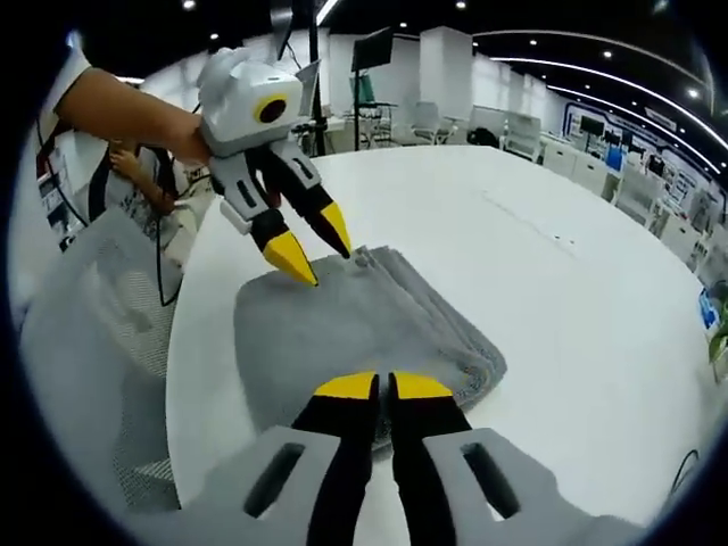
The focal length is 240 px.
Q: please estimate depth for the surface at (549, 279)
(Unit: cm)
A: 26.0 centimeters
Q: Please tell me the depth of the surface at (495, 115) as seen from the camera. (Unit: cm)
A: 219.2 centimeters
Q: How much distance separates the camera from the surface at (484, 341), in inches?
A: 6.8 inches
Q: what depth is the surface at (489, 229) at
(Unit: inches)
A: 14.1 inches
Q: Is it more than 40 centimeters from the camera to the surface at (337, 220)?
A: nope
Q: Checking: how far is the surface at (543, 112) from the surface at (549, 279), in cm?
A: 698.7 centimeters
